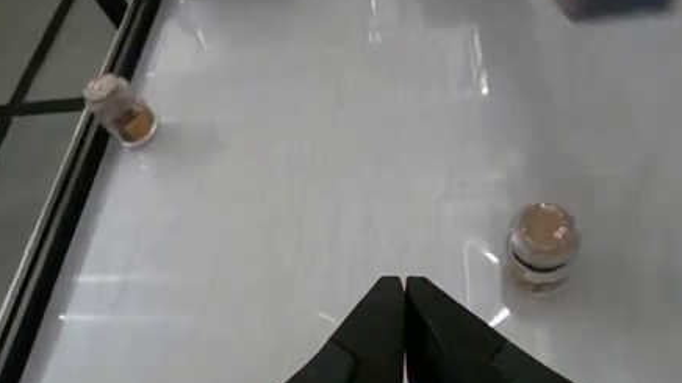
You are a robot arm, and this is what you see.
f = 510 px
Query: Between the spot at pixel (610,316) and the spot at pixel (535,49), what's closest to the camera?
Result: Closer: the spot at pixel (610,316)
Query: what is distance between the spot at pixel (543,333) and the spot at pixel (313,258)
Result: I get 16.1 centimeters.
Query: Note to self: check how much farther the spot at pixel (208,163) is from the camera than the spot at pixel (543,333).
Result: Depth difference is 13.5 centimeters.
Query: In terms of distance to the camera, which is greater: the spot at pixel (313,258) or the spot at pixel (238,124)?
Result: The spot at pixel (238,124) is more distant.
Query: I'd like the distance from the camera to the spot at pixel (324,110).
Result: It's roughly 43.7 centimeters from the lens.
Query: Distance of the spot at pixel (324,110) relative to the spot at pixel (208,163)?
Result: Looks like 10.8 centimeters.
